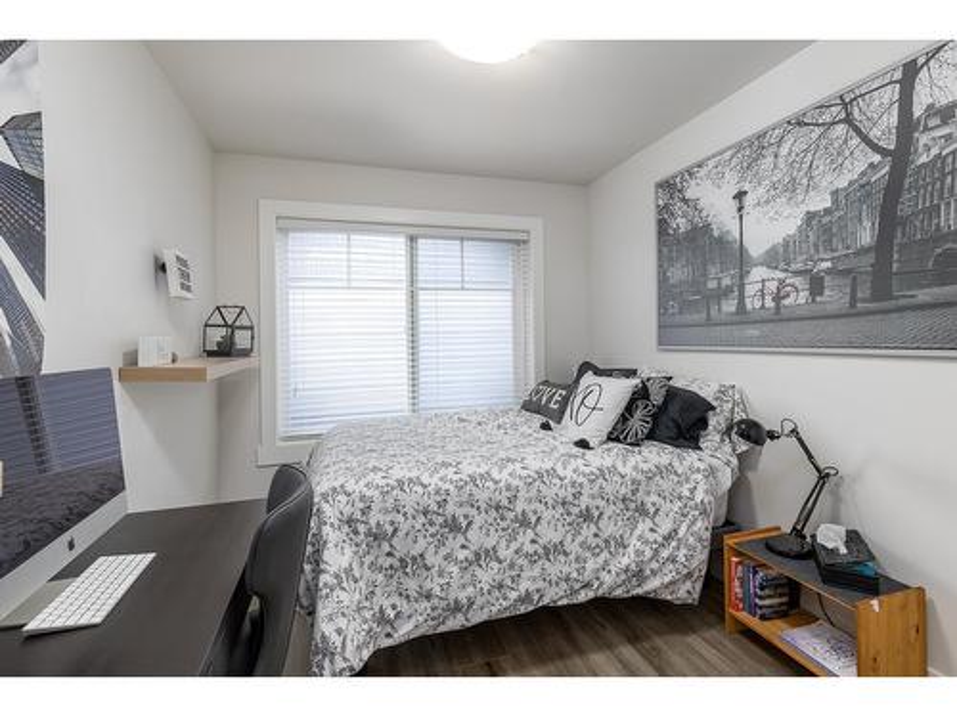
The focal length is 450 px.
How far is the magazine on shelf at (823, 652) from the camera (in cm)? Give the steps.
Opposite edges: (786, 629), (855, 676)
Real span ≈ 30.2 cm
Apparent span = √((855 - 786)² + (676 - 629)²) = 83 px
Distance from the camera = focal length · real span / apparent span = 450 · 30.2 / 83 = 163.7 cm
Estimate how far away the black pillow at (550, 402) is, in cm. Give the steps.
Opposite edges: (528, 393), (566, 408)
Real span ≈ 25.7 cm
Apparent span = √((566 - 528)² + (408 - 393)²) = 41 px
Distance from the camera = focal length · real span / apparent span = 450 · 25.7 / 41 = 282.1 cm
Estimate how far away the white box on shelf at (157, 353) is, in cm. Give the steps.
Opposite edges: (137, 351), (172, 351)
Real span ≈ 13.6 cm
Apparent span = 172 - 137 = 35 px
Distance from the camera = focal length · real span / apparent span = 450 · 13.6 / 35 = 174.9 cm
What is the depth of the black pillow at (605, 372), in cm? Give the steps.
Opposite edges: (575, 374), (638, 370)
Real span ≈ 37.8 cm
Apparent span = √((638 - 575)² + (374 - 370)²) = 63 px
Distance from the camera = focal length · real span / apparent span = 450 · 37.8 / 63 = 270.0 cm
